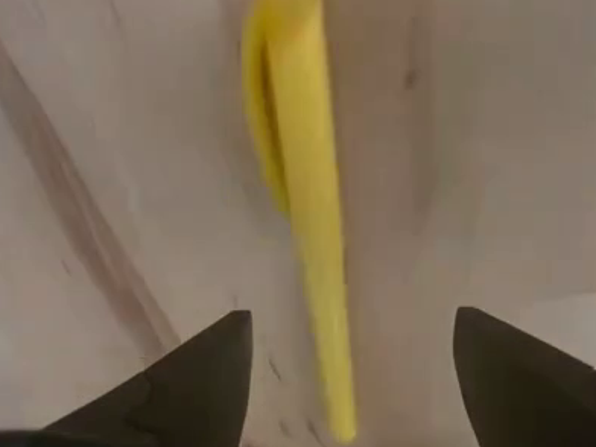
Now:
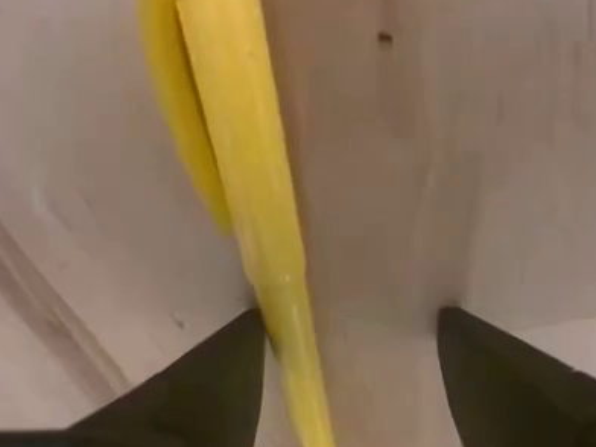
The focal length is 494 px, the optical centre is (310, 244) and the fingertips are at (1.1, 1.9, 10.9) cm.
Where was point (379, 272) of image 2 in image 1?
[402, 265]
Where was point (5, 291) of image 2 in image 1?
[94, 273]
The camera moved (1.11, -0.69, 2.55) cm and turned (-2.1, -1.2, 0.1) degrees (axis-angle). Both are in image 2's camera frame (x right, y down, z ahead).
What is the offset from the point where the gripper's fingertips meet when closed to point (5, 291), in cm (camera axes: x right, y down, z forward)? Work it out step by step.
Same point in image 1: (94, 273)
Lens distortion: small
Without the rotation = (94, 273) rotated by (2.1, 1.2, -0.1) degrees = (107, 255)
Shift in x = 107 - 5 = 102 px
Pixels from centre = 107 - 310 = -203 px
Depth = (focal length × move right - pixels from centre × move ahead) / shift = (494 × 1.11 - (-203) × 2.55) / 102 = (548.34 - (-517.65)) / 102 = 1065.99 / 102 = 10.5 cm
Right of the camera = (x - centre x) × depth / focal length = (5 - 310) × 10.5 / 494 = -6.5 cm
Down from the camera = (y - centre y) × depth / focal length = (291 - 244) × 10.5 / 494 = 1.0 cm
From the fingertips = (right, down, depth) - fingertips = (-6.5, 1.0, 10.5) - (1.1, 1.9, 10.9) = (-7.6, -0.9, -0.4) cm
Is that point where the fingertips would close? no
